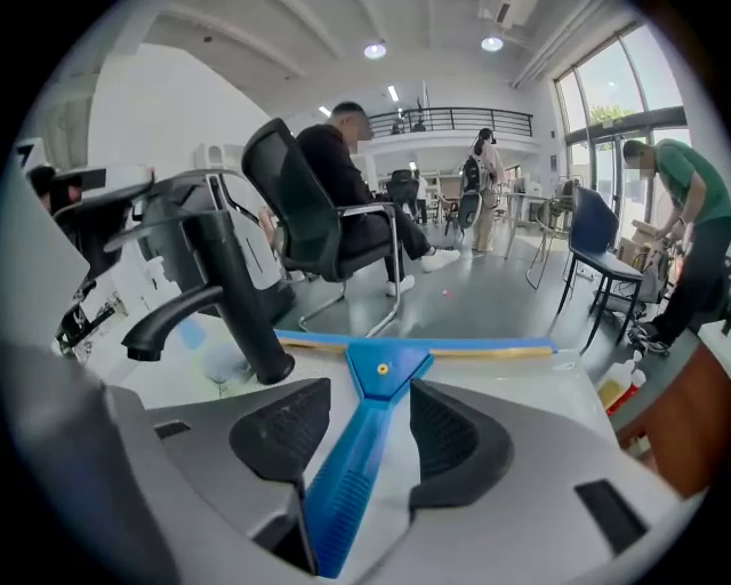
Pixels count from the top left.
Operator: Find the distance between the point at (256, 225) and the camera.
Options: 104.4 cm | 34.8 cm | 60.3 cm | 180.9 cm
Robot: 104.4 cm
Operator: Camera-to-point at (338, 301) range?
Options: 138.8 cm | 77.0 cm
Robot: 138.8 cm
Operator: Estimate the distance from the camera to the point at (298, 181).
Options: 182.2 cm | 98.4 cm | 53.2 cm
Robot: 53.2 cm
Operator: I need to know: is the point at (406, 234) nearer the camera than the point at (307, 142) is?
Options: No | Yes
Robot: No
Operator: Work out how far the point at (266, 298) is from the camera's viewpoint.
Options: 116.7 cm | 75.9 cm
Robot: 116.7 cm
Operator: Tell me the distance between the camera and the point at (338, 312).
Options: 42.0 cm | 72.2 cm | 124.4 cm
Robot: 124.4 cm
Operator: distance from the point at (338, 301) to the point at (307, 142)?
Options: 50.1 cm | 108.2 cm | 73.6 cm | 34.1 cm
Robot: 108.2 cm
